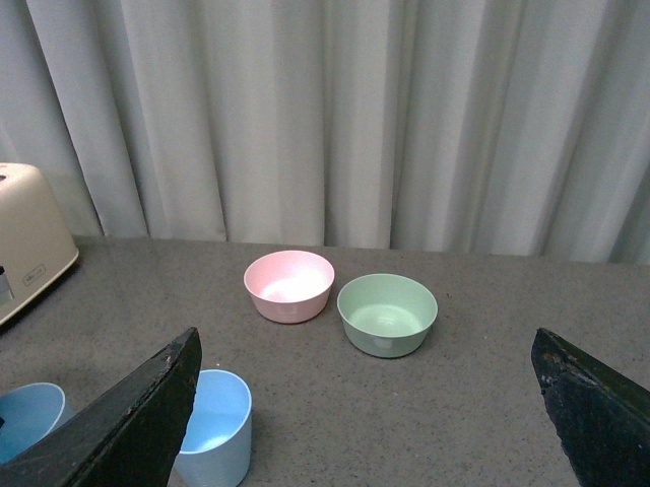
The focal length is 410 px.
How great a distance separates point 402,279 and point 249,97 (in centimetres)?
33.0

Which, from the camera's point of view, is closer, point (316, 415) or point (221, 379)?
point (221, 379)

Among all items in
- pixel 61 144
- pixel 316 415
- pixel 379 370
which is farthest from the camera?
pixel 61 144

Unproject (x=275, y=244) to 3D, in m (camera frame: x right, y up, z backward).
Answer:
(-0.086, 0.008, -0.701)

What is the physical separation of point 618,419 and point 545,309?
20.71 inches

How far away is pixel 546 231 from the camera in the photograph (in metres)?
0.67

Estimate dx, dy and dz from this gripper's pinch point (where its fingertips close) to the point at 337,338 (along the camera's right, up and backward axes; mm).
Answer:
(7, -88, -395)

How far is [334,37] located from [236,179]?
0.839 ft

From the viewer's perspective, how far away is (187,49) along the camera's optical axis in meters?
0.54

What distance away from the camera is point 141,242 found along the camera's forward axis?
700 mm

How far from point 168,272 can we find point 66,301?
14.0 centimetres

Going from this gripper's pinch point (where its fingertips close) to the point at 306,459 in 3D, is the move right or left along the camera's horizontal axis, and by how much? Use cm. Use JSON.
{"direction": "left", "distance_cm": 2.6}

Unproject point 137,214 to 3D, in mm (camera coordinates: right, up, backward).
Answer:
(-327, 59, -699)

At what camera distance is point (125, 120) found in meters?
0.62

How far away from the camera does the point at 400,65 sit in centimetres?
54.8

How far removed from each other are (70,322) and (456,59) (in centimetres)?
62.1

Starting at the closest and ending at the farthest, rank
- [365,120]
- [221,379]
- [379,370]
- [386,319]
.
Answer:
[221,379] → [379,370] → [386,319] → [365,120]

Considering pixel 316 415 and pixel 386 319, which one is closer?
pixel 316 415

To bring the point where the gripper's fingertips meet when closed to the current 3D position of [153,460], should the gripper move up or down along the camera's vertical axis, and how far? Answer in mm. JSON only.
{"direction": "down", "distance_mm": 19}

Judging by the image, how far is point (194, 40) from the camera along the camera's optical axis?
0.54 m

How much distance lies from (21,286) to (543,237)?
78.3cm

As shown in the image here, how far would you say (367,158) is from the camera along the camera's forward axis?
1.987 ft

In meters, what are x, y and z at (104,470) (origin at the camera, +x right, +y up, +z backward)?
(-0.035, -0.035, -0.063)

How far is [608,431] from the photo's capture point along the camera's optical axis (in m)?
0.08

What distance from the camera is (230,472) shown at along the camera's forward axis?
0.32 meters

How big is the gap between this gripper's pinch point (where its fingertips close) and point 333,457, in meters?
0.31

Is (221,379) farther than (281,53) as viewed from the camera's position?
No
